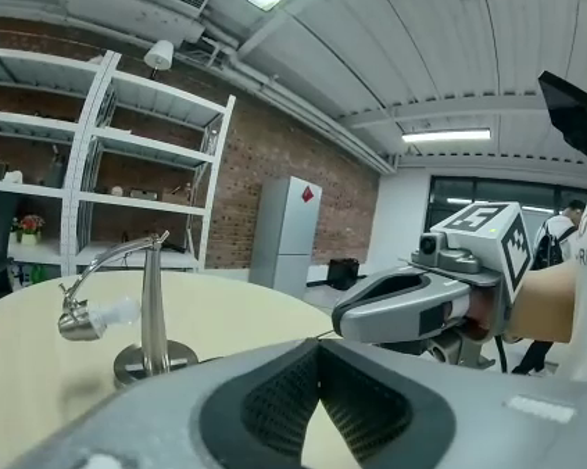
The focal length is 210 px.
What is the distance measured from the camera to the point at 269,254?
87.62 inches

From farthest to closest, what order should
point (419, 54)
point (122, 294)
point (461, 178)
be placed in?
1. point (461, 178)
2. point (419, 54)
3. point (122, 294)

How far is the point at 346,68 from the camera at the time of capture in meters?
1.837

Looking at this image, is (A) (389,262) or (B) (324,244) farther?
(A) (389,262)

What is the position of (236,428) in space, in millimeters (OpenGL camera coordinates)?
(-20, -62, -53)

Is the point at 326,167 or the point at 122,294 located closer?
the point at 122,294

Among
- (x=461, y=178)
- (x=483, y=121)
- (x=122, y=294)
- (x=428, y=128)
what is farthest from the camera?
(x=461, y=178)

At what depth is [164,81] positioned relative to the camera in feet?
5.311

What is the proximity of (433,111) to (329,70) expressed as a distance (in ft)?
4.267

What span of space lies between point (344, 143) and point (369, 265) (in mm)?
2659

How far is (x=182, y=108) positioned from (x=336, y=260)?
3009mm

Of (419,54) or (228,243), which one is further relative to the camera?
(228,243)

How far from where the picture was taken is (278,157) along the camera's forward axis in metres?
2.607

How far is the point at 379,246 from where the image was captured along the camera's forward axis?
169.16 inches

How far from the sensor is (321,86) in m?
2.331

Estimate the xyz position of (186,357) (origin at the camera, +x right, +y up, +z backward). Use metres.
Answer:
(-0.190, -0.213, -0.319)

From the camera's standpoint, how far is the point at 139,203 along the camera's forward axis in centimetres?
124.2

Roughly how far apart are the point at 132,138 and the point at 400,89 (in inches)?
103.64

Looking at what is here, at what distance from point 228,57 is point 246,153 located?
1028mm

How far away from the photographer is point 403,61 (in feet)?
5.053

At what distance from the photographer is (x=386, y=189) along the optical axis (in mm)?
4246

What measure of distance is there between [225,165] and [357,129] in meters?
2.280

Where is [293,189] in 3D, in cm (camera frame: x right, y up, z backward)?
(-0.3, 46.3, -212.1)
